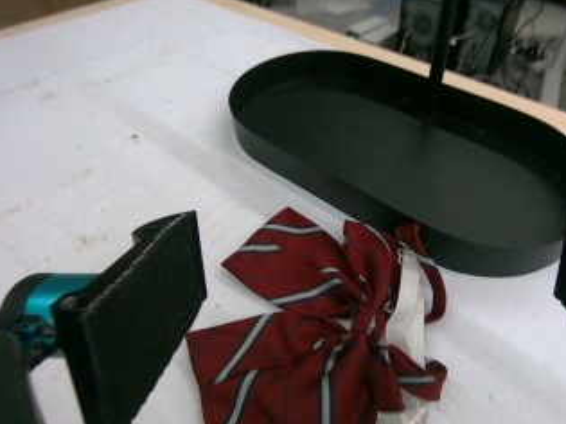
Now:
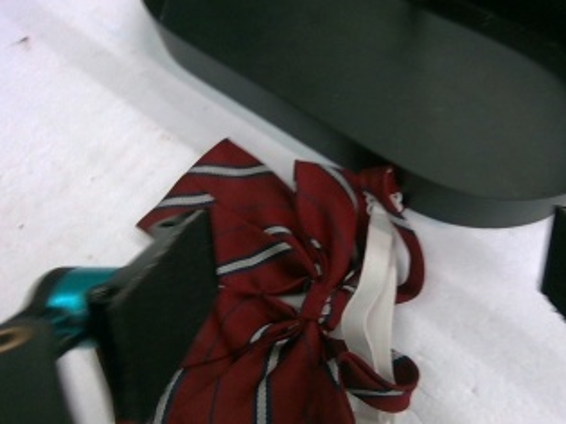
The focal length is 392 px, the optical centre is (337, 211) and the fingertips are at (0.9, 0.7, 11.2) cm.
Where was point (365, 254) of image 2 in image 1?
[400, 287]
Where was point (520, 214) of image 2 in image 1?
[515, 264]
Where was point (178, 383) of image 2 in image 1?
[255, 379]
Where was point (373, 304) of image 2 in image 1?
[409, 318]
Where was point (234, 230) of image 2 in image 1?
[296, 271]
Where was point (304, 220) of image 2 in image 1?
[352, 262]
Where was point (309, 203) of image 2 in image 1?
[356, 250]
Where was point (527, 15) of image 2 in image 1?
[509, 131]
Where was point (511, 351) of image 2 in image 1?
[517, 368]
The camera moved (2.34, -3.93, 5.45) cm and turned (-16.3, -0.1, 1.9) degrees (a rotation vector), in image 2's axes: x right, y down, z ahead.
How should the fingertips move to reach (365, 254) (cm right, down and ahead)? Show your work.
Match in image 1: (400, 287)
Lens distortion: small
Without the rotation = (400, 287) rotated by (16.3, 0.1, -1.9) degrees = (400, 172)
Shift in y = 172 − 254 = -82 px
Pixels from centre = 172 − 211 = -39 px
Depth = (focal length × move down − pixels from centre × move ahead) / shift = (392 × (-3.93) − (-39) × 5.45) / (-82) = (-1540.56 − (-212.55)) / (-82) = -1328.01 / (-82) = 16.2 cm
Right of the camera = (x − centre x) × depth / focal length = (365 − 337) × 16.2 / 392 = 1.2 cm
Down from the camera = (y − centre y) × depth / focal length = (254 − 211) × 16.2 / 392 = 1.8 cm
Offset = (right, down, depth) − fingertips = (1.2, 1.8, 16.2) − (0.9, 0.7, 11.2) = (0.3, 1.1, 5.0) cm
Between the fingers? no
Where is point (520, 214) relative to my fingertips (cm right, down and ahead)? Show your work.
Match in image 1: (515, 264)
Lens distortion: small
Without the rotation = (515, 264) rotated by (16.3, 0.1, -1.9) degrees = (516, 146)
Shift in y = 146 − 214 = -68 px
Pixels from centre = 146 − 211 = -65 px
Depth = (focal length × move down − pixels from centre × move ahead) / shift = (392 × (-3.93) − (-65) × 5.45) / (-68) = (-1540.56 − (-354.25)) / (-68) = -1186.31 / (-68) = 17.4 cm
Right of the camera = (x − centre x) × depth / focal length = (520 − 337) × 17.4 / 392 = 8.1 cm
Down from the camera = (y − centre y) × depth / focal length = (214 − 211) × 17.4 / 392 = 0.1 cm
Offset = (right, down, depth) − fingertips = (8.1, 0.1, 17.4) − (0.9, 0.7, 11.2) = (7.2, -0.6, 6.2) cm
Between the fingers? no
